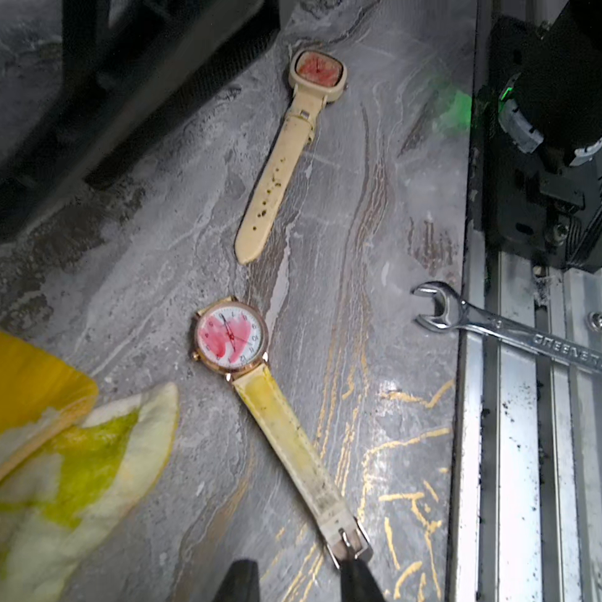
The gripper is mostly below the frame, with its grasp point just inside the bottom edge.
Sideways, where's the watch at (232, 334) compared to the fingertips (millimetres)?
It comes to 32 millimetres to the left.

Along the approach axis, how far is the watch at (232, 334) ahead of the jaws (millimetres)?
103 millimetres.

